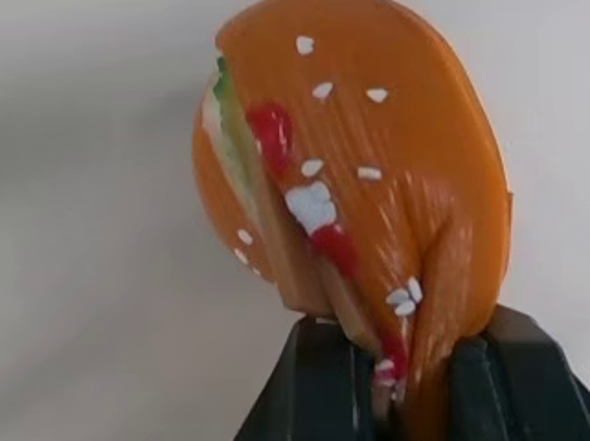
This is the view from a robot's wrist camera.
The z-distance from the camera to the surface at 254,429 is 3 in.
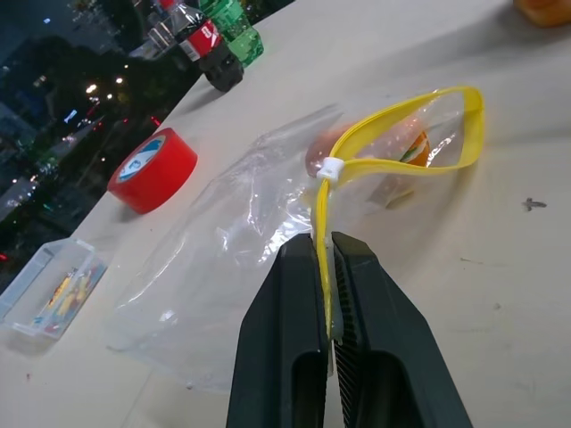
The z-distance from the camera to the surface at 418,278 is 6 in.
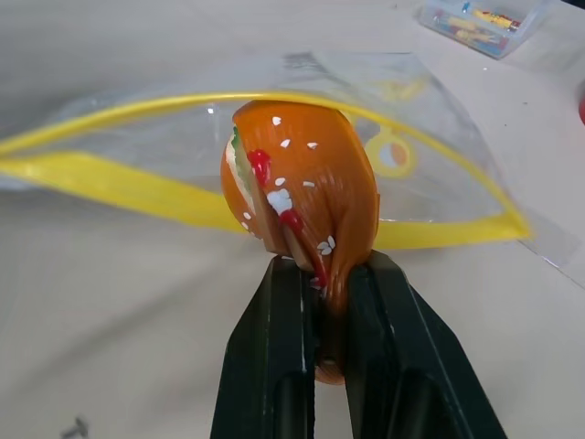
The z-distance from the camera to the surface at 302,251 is 3 in.
